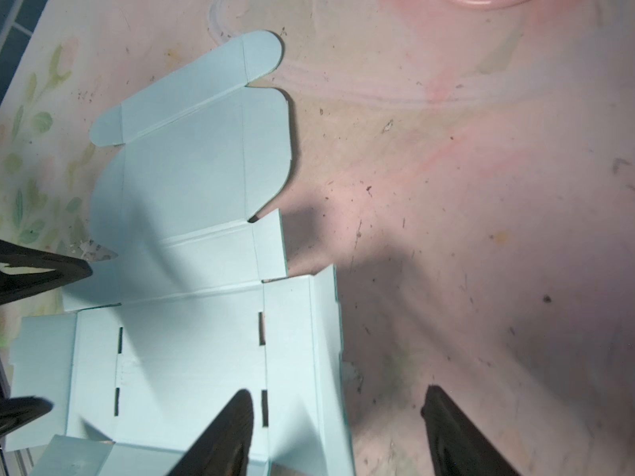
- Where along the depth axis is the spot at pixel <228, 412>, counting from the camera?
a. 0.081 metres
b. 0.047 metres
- a
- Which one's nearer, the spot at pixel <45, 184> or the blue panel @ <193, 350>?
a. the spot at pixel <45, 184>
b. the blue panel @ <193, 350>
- b
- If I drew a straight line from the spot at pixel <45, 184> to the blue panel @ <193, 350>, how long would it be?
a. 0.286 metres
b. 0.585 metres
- a
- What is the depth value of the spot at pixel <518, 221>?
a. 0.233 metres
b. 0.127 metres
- b
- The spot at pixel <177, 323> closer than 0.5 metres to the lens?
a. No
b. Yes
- b
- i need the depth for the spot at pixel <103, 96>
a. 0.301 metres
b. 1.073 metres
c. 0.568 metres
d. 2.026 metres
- a
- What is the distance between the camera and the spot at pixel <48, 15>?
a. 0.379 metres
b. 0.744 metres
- a
